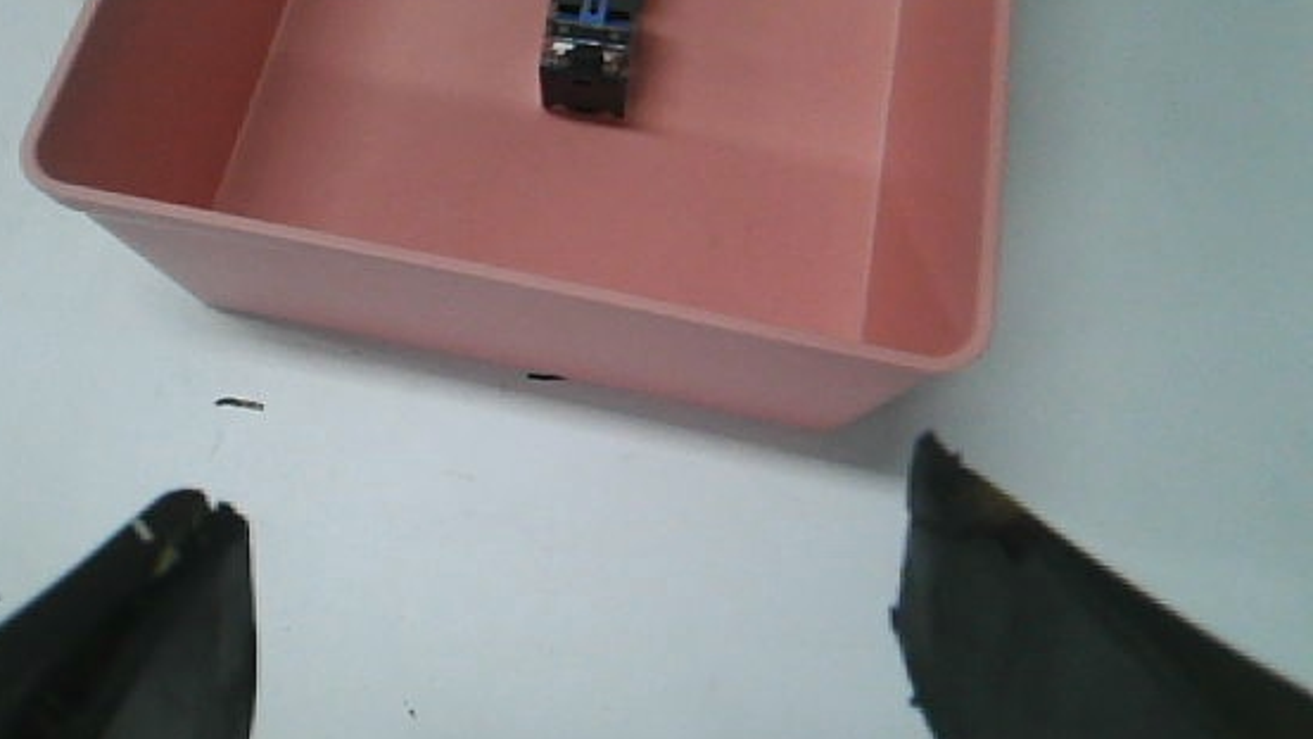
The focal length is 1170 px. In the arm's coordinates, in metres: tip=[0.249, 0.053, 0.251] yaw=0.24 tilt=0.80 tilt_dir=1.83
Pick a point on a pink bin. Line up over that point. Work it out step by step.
Pink bin: pixel (293, 108)
Spot straight below the gripper: (587, 715)
Error right in the image ≈ -0.098 m
Error up in the image ≈ 0.195 m
Image right, in the arm's axes = (cos(yaw), sin(yaw)) = (cos(0.24), sin(0.24)) = (0.971, 0.238)
Image up, in the arm's axes = (-sin(yaw), cos(yaw)) = (-0.238, 0.971)
Move = error right * image right + error up * image up = -0.098 * (0.971, 0.238) + 0.195 * (-0.238, 0.971) = (-0.142, 0.166) m
Goal = tip + move = (0.249, 0.053) + (-0.142, 0.166) = (0.107, 0.219) m
Distance to move = sqrt((-0.142)^2 + 0.166^2) = 0.218 m
Lined up to begin with (within 0.02 m)? 0.218 >= 0.02, so no
